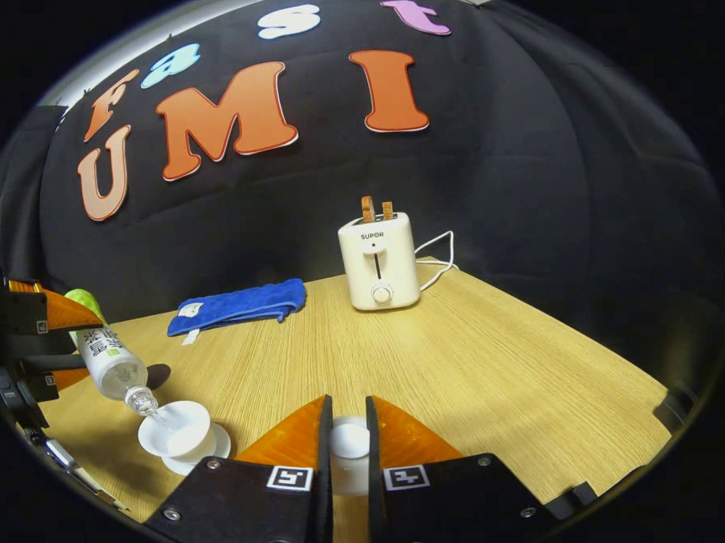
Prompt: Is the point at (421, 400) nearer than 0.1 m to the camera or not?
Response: Nope.

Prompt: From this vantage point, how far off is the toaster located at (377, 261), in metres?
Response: About 0.412 m.

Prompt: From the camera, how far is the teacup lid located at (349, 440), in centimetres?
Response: About 9.9 cm.

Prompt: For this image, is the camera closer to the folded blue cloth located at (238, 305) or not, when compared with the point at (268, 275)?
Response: Yep.

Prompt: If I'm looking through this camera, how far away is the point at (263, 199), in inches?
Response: About 22.8 in.

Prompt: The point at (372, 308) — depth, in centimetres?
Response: About 44.0 cm.

